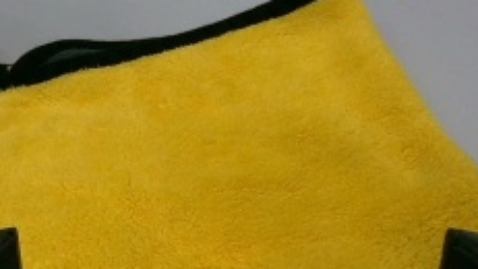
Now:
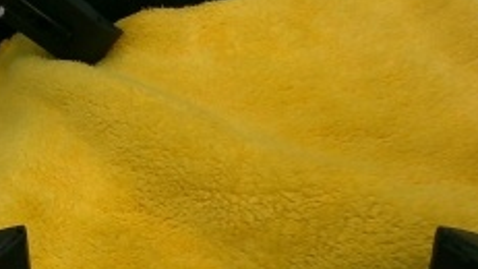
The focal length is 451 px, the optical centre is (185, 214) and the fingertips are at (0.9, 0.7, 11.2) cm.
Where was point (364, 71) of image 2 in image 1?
[281, 127]
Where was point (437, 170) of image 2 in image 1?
[336, 225]
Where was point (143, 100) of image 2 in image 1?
[79, 153]
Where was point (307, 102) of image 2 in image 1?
[227, 156]
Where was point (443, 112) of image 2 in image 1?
[350, 168]
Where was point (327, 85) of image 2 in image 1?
[247, 141]
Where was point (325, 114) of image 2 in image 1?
[242, 168]
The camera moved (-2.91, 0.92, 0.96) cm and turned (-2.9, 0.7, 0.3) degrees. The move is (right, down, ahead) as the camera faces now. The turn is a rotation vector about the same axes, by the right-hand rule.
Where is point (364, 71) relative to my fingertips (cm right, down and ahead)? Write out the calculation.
In image 1: (281, 127)
Lens distortion: small
Without the rotation = (281, 127) rotated by (2.9, -0.7, -0.3) degrees = (276, 103)
Shift in x = 276 - 364 = -88 px
Pixels from centre = 276 - 185 = 91 px
Depth = (focal length · move right - pixels from centre · move ahead) / shift = (451 · (-2.91) - 91 · 0.96) / (-88) = (-1312.41 - 87.36) / (-88) = -1399.77 / (-88) = 15.9 cm
Right of the camera = (x - centre x) · depth / focal length = (364 - 185) · 15.9 / 451 = 6.3 cm
Down from the camera = (y - centre y) · depth / focal length = (71 - 214) · 15.9 / 451 = -5.0 cm
From the fingertips = (right, down, depth) - fingertips = (6.3, -5.0, 15.9) - (0.9, 0.7, 11.2) = (5.4, -5.7, 4.7) cm
Would closing now pinch that exact spot? no
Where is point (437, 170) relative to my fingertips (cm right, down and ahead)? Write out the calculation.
In image 1: (336, 225)
Lens distortion: small
Without the rotation = (336, 225) rotated by (2.9, -0.7, -0.3) degrees = (330, 201)
Shift in x = 330 - 437 = -107 px
Pixels from centre = 330 - 185 = 145 px
Depth = (focal length · move right - pixels from centre · move ahead) / shift = (451 · (-2.91) - 145 · 0.96) / (-107) = (-1312.41 - 139.2) / (-107) = -1451.61 / (-107) = 13.6 cm
Right of the camera = (x - centre x) · depth / focal length = (437 - 185) · 13.6 / 451 = 7.6 cm
Down from the camera = (y - centre y) · depth / focal length = (170 - 214) · 13.6 / 451 = -1.3 cm
From the fingertips = (right, down, depth) - fingertips = (7.6, -1.3, 13.6) - (0.9, 0.7, 11.2) = (6.7, -2.0, 2.4) cm
Would closing now pinch that exact spot? no
